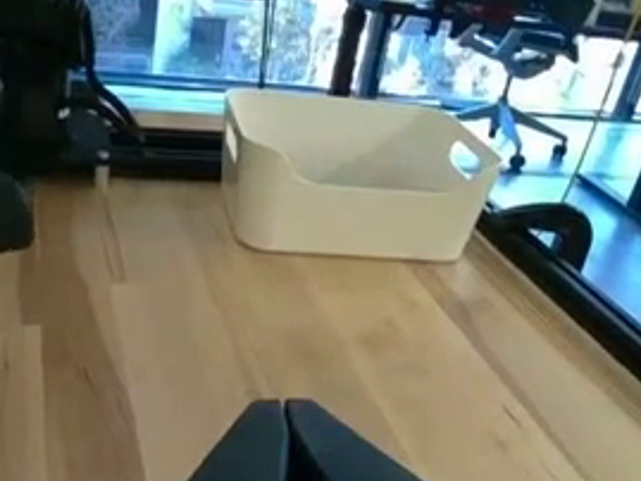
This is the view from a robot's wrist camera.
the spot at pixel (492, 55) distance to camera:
3.67 m
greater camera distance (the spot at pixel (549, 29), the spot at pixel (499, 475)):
the spot at pixel (549, 29)
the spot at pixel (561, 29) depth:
2.52 m
